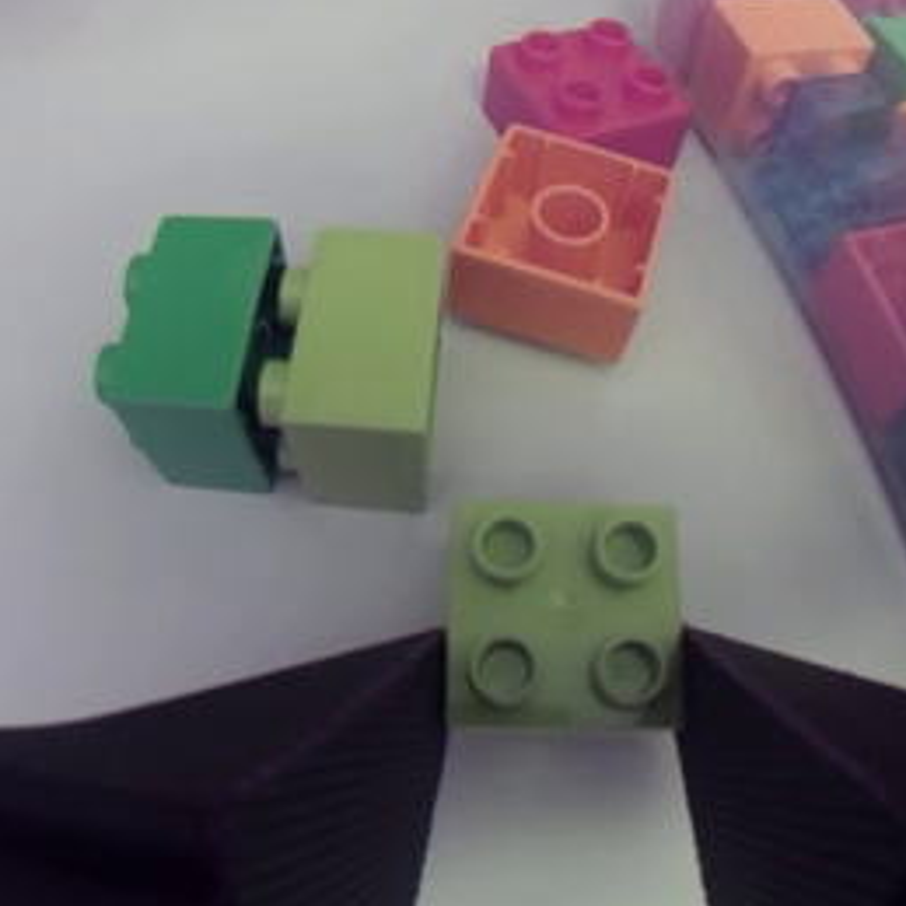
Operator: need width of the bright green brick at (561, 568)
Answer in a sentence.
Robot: The breadth of the bright green brick at (561, 568) is about 30 millimetres.
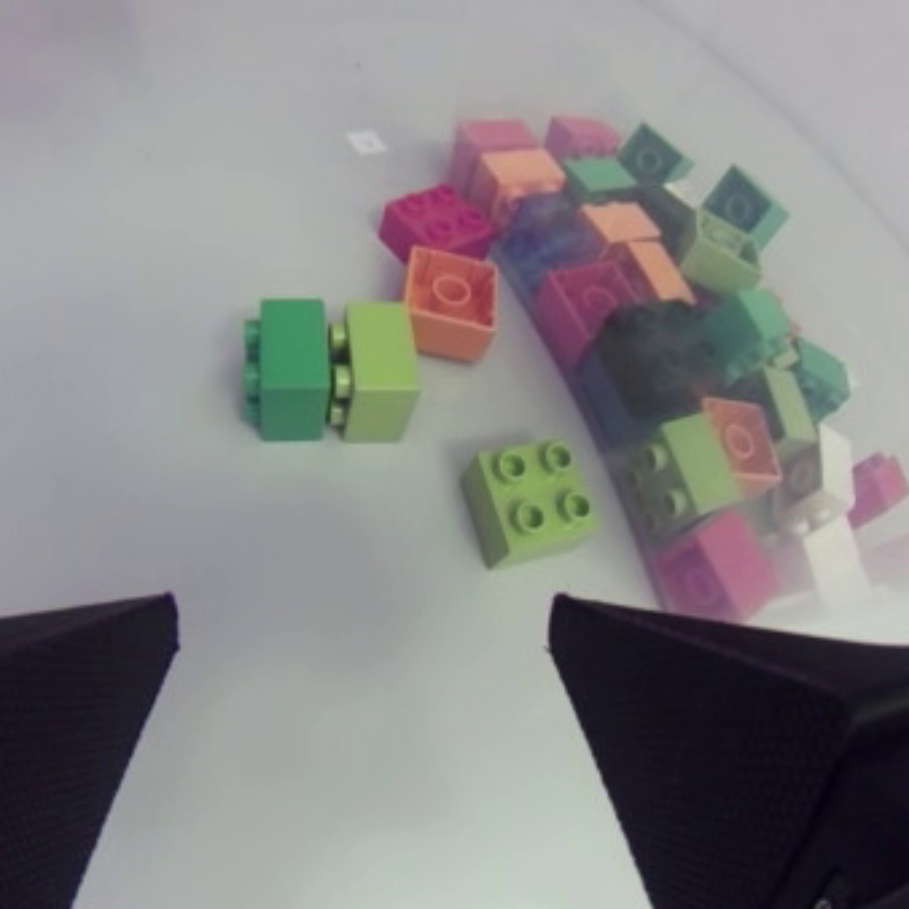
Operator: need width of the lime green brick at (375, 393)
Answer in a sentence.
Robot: The breadth of the lime green brick at (375, 393) is about 24 millimetres.
